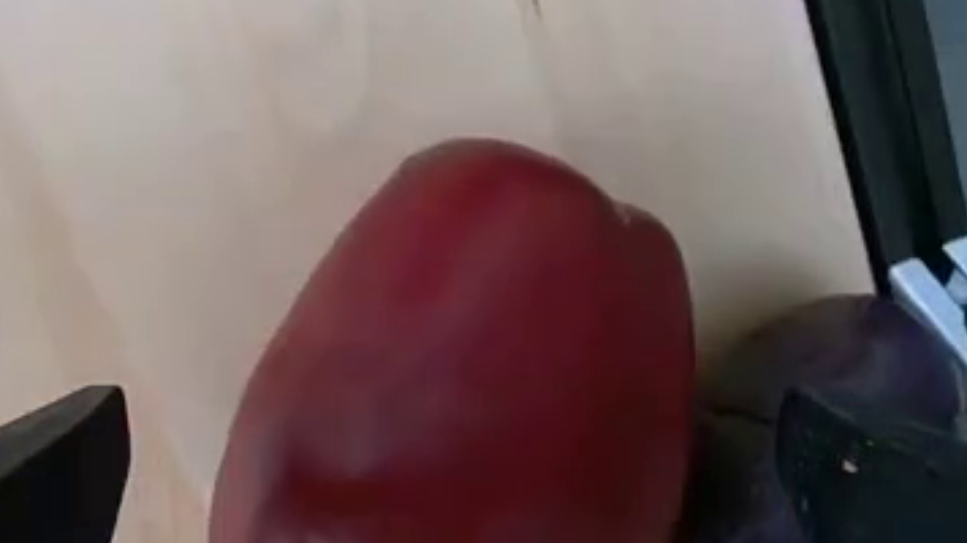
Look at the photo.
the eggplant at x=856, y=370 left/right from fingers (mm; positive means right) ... 71
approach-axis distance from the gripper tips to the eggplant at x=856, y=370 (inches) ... 1.6
